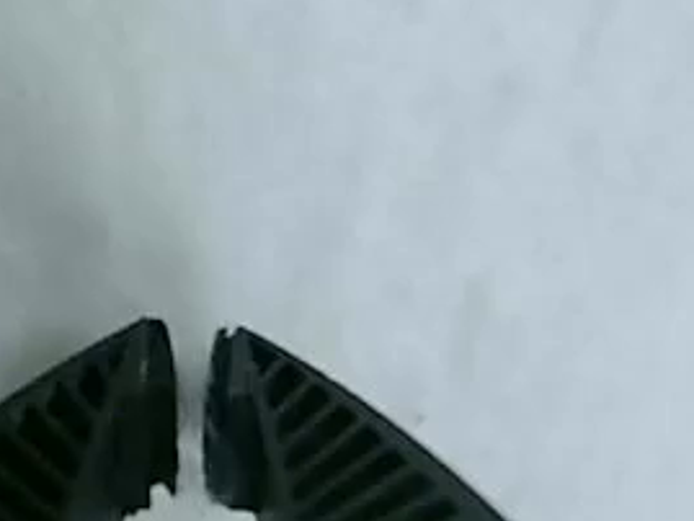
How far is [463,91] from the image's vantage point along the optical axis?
159 mm

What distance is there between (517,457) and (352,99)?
0.057 metres

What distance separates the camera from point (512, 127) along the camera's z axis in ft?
0.534

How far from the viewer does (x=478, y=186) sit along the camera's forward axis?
16.2 cm

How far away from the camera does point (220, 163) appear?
0.147 m

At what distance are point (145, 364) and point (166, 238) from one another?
2.6 centimetres

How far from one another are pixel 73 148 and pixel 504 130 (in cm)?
5.9

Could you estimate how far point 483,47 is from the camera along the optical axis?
0.159 m

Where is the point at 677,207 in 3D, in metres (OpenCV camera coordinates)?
(0.047, -0.008, 0.175)

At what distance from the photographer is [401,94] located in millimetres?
155

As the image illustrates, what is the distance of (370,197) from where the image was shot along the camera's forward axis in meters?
0.156

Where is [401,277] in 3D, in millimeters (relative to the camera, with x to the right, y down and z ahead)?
(7, 2, 159)

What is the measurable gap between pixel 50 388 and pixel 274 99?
5.2 cm

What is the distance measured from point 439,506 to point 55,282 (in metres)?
0.061

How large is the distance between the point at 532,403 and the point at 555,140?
0.037m

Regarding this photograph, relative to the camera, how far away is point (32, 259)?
0.140m

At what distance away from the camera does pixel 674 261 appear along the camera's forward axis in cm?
17.6

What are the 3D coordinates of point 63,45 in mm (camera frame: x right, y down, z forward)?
(-34, -26, 137)
